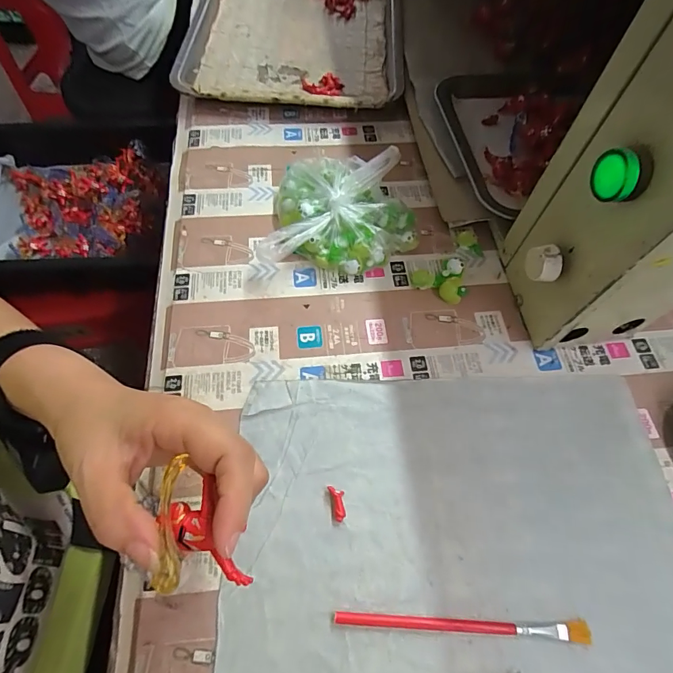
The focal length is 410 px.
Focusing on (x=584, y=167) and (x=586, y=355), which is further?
(x=586, y=355)

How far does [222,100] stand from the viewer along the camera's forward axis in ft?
1.486

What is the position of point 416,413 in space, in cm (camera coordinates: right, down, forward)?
(6.1, 5.8, 31.1)

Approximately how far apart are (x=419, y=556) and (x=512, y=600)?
6.0 cm

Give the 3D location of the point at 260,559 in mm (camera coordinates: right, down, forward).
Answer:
(-48, 141, 261)

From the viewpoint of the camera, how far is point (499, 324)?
0.352 m

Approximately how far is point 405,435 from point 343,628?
0.411ft

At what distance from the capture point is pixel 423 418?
310mm

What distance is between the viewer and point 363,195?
383 mm

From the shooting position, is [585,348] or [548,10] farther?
[548,10]

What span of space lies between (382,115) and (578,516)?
42.7 cm

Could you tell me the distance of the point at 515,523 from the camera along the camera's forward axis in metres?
0.278

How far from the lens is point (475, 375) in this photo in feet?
1.076

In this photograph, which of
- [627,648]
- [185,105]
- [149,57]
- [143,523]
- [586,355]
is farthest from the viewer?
[149,57]

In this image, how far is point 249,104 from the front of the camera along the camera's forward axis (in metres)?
0.458

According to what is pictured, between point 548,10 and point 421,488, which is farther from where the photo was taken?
point 548,10

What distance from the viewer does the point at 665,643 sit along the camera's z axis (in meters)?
0.249

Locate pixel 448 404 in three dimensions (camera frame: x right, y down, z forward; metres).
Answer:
(0.086, 0.052, 0.316)

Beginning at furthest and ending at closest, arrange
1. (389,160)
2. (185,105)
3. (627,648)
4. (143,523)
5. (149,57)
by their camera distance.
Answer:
(149,57), (185,105), (389,160), (627,648), (143,523)

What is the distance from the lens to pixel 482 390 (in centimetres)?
32.1

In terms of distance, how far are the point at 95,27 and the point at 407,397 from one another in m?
0.978

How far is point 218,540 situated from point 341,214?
0.276 metres

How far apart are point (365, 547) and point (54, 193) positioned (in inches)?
29.75
